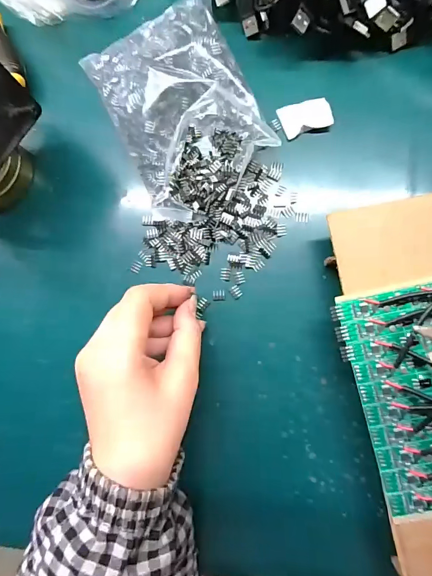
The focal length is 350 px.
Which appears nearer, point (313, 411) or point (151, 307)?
point (151, 307)

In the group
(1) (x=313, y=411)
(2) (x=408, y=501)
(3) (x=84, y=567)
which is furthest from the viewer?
(1) (x=313, y=411)

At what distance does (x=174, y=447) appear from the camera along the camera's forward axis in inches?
8.18

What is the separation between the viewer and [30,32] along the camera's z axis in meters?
0.33

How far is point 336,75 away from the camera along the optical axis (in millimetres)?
292

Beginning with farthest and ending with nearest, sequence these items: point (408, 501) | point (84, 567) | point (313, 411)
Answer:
point (313, 411) → point (408, 501) → point (84, 567)

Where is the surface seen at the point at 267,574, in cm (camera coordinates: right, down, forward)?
(4.1, 23.2, 28.8)

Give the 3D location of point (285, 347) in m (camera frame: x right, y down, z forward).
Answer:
(0.053, 0.046, 0.270)

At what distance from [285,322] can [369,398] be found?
0.08 metres

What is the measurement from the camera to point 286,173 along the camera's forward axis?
28.4 cm

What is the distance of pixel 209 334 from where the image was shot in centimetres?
27.6

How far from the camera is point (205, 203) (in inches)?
10.74

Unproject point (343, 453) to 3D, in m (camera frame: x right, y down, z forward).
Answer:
(0.093, 0.121, 0.261)

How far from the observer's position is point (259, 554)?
0.941ft

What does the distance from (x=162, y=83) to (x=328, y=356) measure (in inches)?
9.70

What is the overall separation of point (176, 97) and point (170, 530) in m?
0.31

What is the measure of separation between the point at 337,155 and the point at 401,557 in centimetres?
28.0

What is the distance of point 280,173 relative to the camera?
0.928 feet

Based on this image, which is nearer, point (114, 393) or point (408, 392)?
point (114, 393)

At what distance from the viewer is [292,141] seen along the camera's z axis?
11.33 inches

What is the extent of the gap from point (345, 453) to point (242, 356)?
0.10 meters

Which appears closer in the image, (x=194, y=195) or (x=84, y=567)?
(x=84, y=567)

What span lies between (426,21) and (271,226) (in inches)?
8.07
